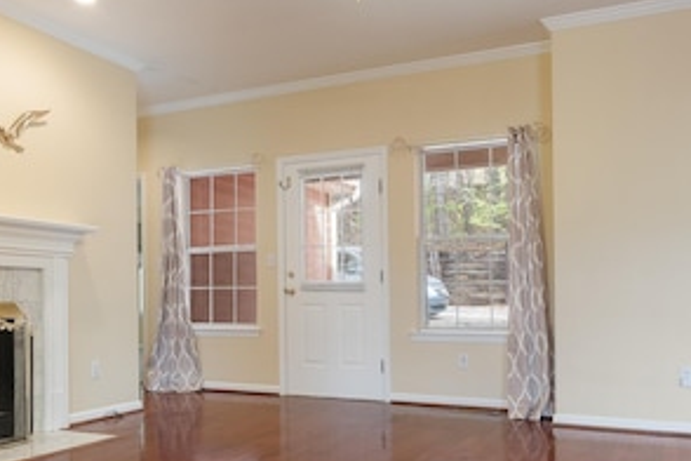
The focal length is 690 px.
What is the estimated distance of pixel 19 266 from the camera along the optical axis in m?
4.31

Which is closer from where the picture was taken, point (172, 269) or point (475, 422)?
point (475, 422)

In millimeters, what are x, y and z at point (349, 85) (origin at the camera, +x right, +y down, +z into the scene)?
(18, -1222, 6068)

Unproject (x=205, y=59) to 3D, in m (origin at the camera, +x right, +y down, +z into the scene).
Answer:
(-1.12, -1.33, 5.55)

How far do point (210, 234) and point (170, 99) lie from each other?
1.32m

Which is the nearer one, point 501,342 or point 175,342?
point 501,342

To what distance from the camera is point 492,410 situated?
5.28 metres

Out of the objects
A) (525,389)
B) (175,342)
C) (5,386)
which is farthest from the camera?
(175,342)

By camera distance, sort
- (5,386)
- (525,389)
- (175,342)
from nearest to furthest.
(5,386)
(525,389)
(175,342)

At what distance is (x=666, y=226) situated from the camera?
14.9 ft

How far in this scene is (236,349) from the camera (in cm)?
635

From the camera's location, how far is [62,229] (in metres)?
4.51

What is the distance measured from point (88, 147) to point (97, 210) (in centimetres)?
47

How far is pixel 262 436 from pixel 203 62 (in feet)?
9.87

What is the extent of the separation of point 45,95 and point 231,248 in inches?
91.9

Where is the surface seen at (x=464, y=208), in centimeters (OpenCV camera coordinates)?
(95, -16, 566)

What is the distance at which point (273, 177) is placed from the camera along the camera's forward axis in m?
6.30

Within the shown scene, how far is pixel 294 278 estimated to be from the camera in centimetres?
614

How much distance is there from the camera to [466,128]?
18.4ft

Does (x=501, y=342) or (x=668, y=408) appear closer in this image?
(x=668, y=408)

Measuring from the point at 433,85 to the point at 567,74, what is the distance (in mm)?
1184

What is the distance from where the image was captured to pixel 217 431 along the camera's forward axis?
14.7 ft

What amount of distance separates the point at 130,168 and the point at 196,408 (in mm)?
1982
